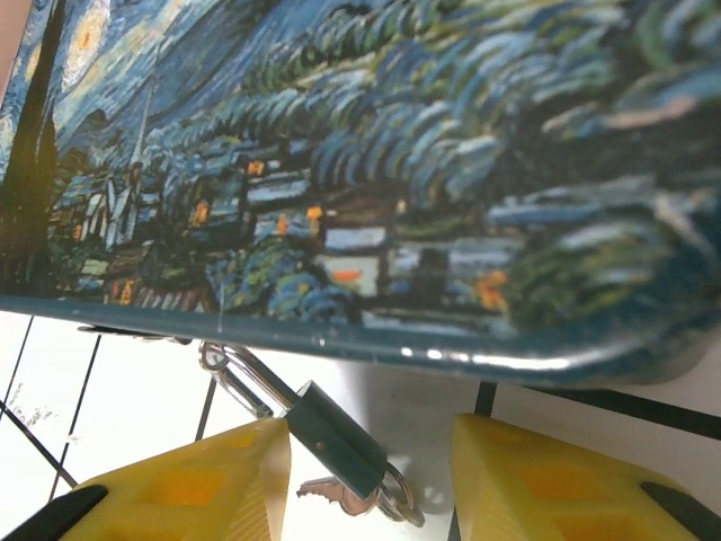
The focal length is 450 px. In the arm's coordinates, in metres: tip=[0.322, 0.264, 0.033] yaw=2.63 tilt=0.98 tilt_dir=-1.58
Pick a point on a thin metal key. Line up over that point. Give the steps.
Thin metal key: at (328, 491)
Going straight down, the gripper lands at: (373, 439)
Gap right in the image ~ -0.029 m
Gap up in the image ~ -0.013 m
Image right, in the arm's axes = (cos(yaw), sin(yaw)) = (cos(2.63), sin(2.63)) = (-0.872, 0.490)
Image up, in the arm's axes = (-sin(yaw), cos(yaw)) = (-0.490, -0.872)
Move = gap right * image right + gap up * image up = -0.029 * (-0.872, 0.490) + (-0.013) * (-0.490, -0.872) = (0.032, -0.003) m
Goal = tip + move = (0.322, 0.264) + (0.032, -0.003) = (0.354, 0.261) m
Length of the move = sqrt(0.032**2 + (-0.003)**2) = 0.032 m
Lined up before moving (within 0.02 m)? 0.032 >= 0.02, so no
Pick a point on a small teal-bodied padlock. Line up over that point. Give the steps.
Small teal-bodied padlock: at (335, 443)
Going straight down, the gripper lands at: (373, 439)
Gap right in the image ~ -0.007 m
Gap up in the image ~ 0.000 m
Image right, in the arm's axes = (cos(yaw), sin(yaw)) = (cos(2.63), sin(2.63)) = (-0.872, 0.490)
Image up, in the arm's axes = (-sin(yaw), cos(yaw)) = (-0.490, -0.872)
Move = gap right * image right + gap up * image up = -0.007 * (-0.872, 0.490) + 0.000 * (-0.490, -0.872) = (0.006, -0.003) m
Goal = tip + move = (0.322, 0.264) + (0.006, -0.003) = (0.328, 0.261) m
Length of the move = sqrt(0.006**2 + (-0.003)**2) = 0.007 m
Lined up before moving (within 0.02 m)? 0.007 < 0.02, so yes
